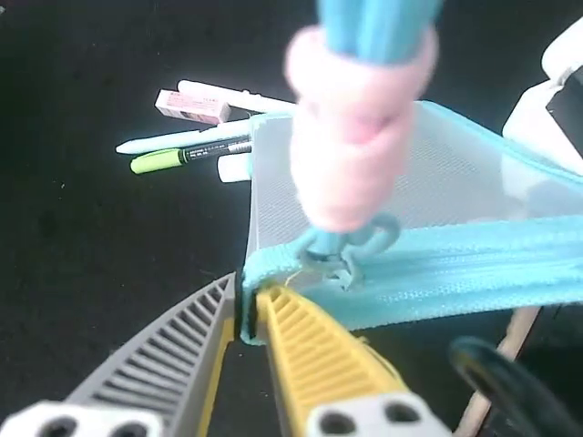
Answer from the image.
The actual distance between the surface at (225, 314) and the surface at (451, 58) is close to 289 millimeters.
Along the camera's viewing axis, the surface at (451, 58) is 318 millimeters out.
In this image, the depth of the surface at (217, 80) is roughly 371 millimeters.
